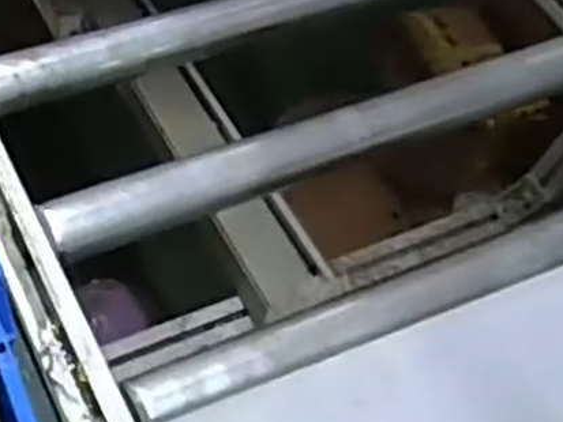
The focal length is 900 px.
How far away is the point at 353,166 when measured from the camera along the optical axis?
1.631m

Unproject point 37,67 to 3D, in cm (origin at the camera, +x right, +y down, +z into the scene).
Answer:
(-20.0, -11.9, 72.0)

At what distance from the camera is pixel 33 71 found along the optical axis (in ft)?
2.356

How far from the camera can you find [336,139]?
767mm

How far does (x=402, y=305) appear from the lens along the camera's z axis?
68.4 centimetres

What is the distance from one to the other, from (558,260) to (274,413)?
274 millimetres

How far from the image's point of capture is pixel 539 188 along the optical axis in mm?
1114

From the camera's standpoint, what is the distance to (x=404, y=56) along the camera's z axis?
1.639 meters

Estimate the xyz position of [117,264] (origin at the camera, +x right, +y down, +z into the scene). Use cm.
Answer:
(-27.6, 9.1, 151.1)

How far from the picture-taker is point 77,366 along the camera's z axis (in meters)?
0.572

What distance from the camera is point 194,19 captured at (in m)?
0.781

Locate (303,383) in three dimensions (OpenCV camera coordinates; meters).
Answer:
(0.009, 0.110, 0.607)

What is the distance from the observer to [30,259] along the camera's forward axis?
61.1cm
